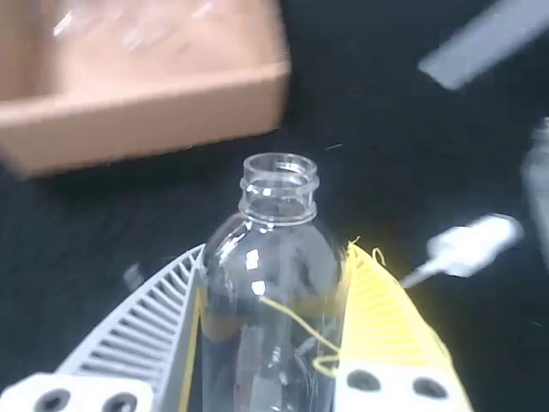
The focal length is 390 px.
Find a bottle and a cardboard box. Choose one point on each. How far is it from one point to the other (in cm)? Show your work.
Bottle: at (271, 252), depth ≈ 10.4 cm
Cardboard box: at (210, 83), depth ≈ 21.5 cm
Difference across the image ≈ 8.4 cm
Depth difference = 21.5 - 10.4 = 11.1 cm
Total distance = sqrt(difference across the image^2 + depth difference^2) = sqrt(8.4^2 + 11.1^2) = 13.9 cm
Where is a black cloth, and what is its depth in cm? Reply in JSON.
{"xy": [416, 158], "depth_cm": 26.3}
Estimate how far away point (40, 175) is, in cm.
25.1
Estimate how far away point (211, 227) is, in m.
0.24
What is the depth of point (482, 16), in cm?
32.1
